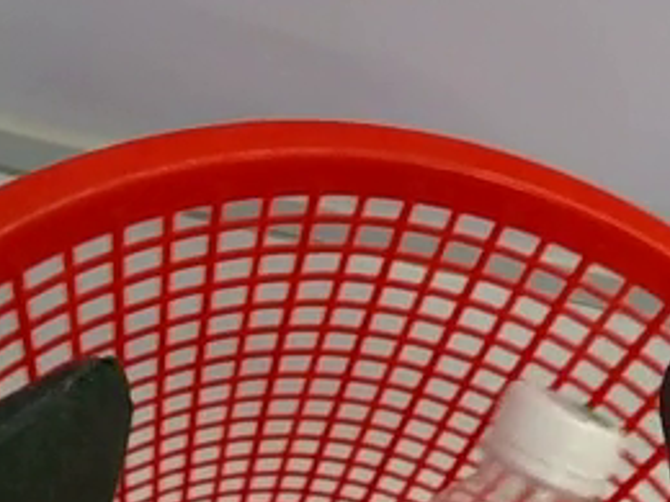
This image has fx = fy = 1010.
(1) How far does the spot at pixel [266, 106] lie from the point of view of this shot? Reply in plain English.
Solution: From the look of it, the spot at pixel [266, 106] is 49.6 cm from the camera.
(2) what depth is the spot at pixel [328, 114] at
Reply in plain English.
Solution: From where the picture was taken, the spot at pixel [328, 114] is about 49.5 cm away.
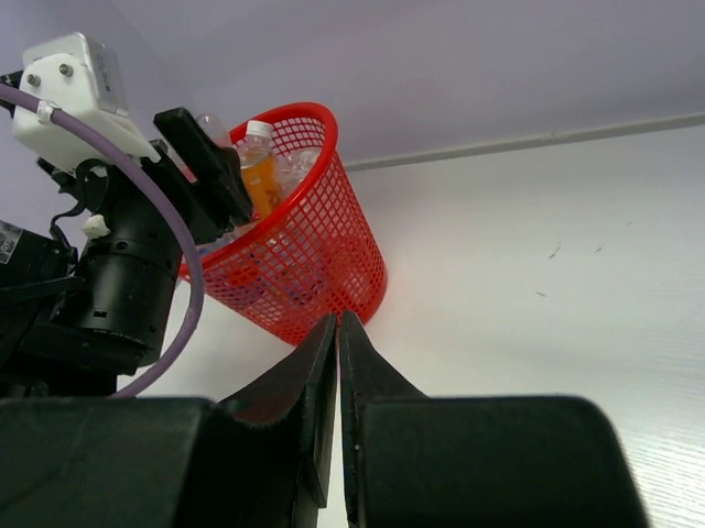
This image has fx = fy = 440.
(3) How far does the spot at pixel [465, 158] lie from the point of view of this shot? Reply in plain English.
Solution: From the look of it, the spot at pixel [465, 158] is 65.0 cm from the camera.
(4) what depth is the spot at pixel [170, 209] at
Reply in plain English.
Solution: From where the picture was taken, the spot at pixel [170, 209] is about 25.5 cm away.
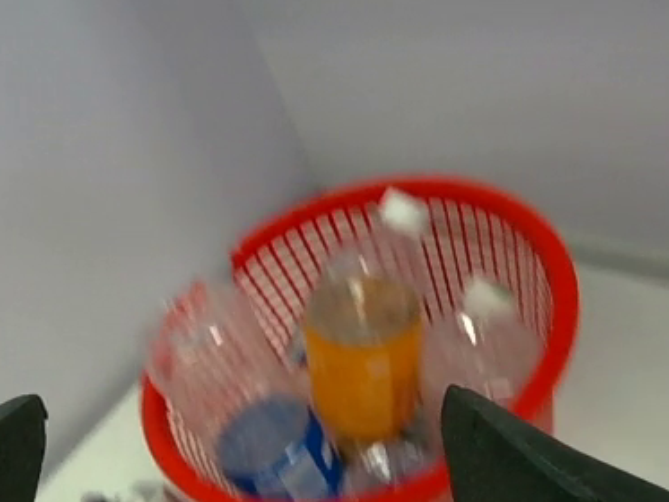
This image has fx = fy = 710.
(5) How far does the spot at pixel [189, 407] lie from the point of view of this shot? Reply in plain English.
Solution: From the look of it, the spot at pixel [189, 407] is 40.8 cm from the camera.
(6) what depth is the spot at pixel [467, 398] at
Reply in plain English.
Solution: From where the picture was taken, the spot at pixel [467, 398] is about 13.8 cm away.
